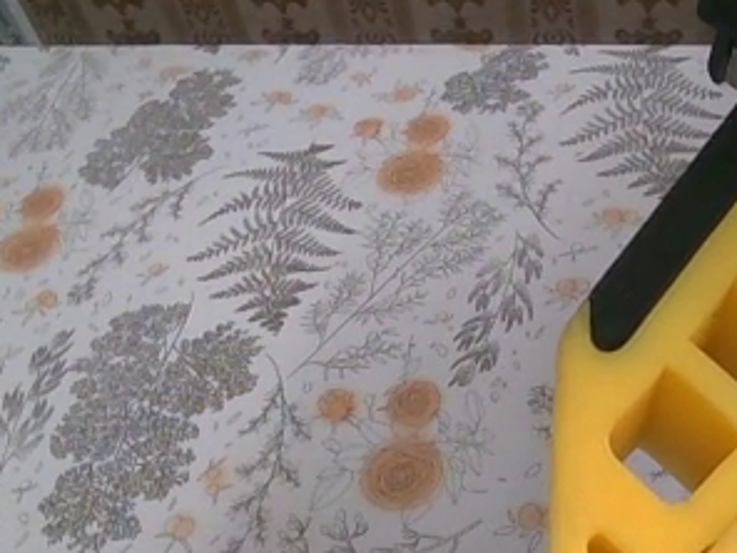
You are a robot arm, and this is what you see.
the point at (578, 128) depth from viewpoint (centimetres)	60
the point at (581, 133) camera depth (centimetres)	59
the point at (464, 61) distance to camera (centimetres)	67
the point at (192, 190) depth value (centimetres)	64
